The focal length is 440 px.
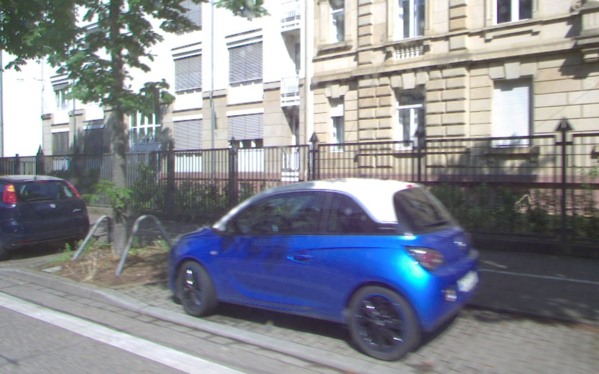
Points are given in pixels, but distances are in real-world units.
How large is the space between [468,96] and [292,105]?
7102 mm

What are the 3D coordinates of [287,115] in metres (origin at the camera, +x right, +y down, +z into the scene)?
(-0.45, -2.90, 18.36)

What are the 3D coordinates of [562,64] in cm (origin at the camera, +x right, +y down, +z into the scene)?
(751, -337, 1178)

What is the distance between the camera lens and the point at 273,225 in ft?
16.0

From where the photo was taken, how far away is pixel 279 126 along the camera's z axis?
711 inches

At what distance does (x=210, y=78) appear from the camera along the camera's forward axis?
20427 millimetres

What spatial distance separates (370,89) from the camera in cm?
1533

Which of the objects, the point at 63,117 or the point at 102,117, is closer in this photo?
the point at 102,117

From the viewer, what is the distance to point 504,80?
12851 mm

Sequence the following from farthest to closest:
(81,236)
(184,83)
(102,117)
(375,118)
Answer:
(102,117) → (184,83) → (375,118) → (81,236)

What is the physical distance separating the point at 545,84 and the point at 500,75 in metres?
1.30

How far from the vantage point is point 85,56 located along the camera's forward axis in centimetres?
688

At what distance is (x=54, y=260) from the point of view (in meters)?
7.64

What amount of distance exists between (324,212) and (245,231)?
44.8 inches

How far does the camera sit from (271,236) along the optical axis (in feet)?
14.5

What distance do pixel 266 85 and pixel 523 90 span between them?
395 inches

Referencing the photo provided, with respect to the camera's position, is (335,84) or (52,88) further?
(52,88)

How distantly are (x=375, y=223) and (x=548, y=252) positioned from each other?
4.63m

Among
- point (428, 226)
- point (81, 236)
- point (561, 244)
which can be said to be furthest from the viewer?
point (81, 236)

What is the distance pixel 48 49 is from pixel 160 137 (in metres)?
17.9

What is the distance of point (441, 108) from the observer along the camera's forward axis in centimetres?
1376

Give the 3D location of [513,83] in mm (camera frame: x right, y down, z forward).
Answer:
(6574, -3039, 12795)

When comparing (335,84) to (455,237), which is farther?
(335,84)
